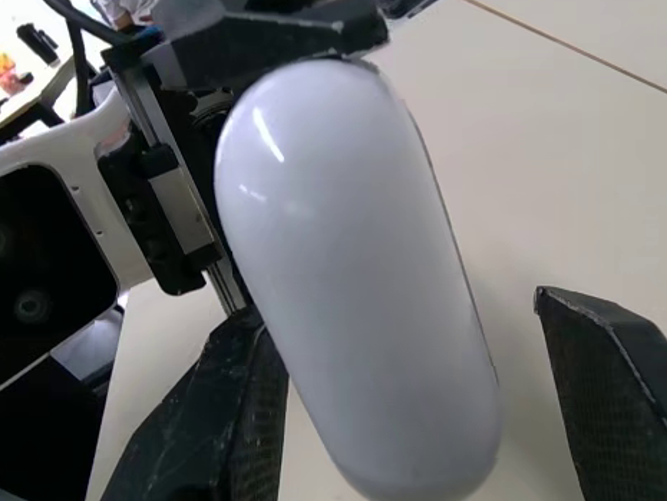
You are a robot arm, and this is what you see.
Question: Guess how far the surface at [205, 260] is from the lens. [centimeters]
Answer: 13.9 centimeters

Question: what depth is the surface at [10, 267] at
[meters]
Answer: 0.137 meters

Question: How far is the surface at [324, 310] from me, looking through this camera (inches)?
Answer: 2.5 inches

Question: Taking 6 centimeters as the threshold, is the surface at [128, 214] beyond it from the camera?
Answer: yes

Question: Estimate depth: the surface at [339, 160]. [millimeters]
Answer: 61 millimeters

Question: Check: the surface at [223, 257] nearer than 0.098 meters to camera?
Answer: no

